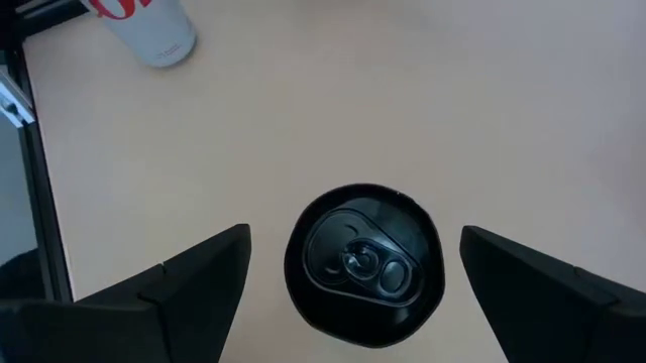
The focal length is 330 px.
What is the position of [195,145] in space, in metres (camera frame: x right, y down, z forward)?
(-0.124, -0.035, 0.306)

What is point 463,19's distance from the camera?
0.317 meters

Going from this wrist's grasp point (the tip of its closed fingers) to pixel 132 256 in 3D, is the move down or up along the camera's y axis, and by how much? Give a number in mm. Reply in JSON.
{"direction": "down", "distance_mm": 45}

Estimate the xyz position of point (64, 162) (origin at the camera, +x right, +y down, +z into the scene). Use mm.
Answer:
(-258, -20, 316)

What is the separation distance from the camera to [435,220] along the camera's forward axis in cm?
26.0

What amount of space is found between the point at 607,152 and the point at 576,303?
0.272 meters

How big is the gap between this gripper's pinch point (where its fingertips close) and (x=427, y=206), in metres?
0.171

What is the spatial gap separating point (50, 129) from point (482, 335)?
0.435 metres

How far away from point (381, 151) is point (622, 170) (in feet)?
0.622

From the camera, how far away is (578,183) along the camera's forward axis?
0.844 feet

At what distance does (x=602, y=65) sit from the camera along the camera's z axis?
0.289 m

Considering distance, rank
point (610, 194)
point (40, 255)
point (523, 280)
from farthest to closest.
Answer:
point (40, 255), point (610, 194), point (523, 280)

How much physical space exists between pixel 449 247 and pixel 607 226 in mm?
117

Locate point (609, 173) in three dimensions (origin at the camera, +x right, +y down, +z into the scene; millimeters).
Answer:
(223, -7, 257)

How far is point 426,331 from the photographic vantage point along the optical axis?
0.233 metres

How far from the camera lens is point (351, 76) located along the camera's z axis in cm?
31.0

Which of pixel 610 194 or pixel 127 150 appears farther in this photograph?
pixel 127 150

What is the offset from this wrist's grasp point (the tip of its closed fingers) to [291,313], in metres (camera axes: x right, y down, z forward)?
(-0.039, 0.081, 0.141)

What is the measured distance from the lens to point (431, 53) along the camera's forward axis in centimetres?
30.9

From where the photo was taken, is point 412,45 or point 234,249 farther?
point 412,45

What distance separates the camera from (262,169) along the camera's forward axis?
291 mm

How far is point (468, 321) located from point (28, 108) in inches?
18.04

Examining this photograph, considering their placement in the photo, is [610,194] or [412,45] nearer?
[610,194]

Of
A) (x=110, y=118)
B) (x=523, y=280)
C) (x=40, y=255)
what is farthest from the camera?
(x=110, y=118)

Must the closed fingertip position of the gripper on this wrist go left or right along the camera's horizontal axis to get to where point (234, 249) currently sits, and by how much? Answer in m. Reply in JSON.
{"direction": "left", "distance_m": 0.036}

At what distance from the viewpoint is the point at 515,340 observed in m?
0.080

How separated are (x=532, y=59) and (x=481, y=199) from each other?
14.5 cm
